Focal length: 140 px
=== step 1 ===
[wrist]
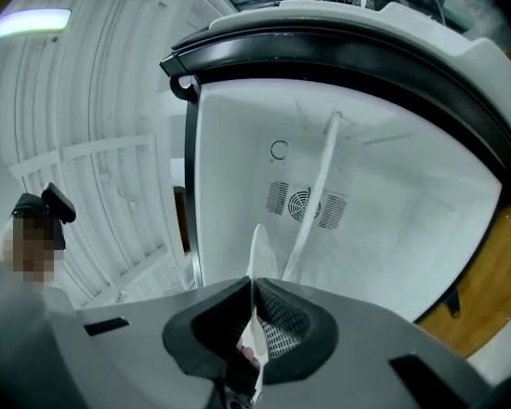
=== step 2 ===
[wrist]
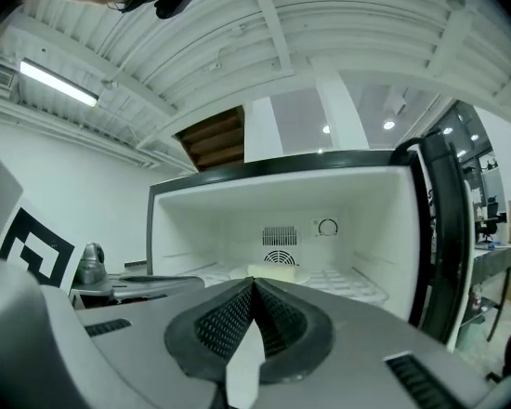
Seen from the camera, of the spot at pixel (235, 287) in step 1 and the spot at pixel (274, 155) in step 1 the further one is the spot at pixel (274, 155) in step 1.
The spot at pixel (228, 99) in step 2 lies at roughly 2197 mm from the camera.
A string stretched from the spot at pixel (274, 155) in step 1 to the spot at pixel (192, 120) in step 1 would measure 216 mm.
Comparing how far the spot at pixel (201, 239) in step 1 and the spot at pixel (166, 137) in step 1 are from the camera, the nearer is the spot at pixel (201, 239) in step 1.
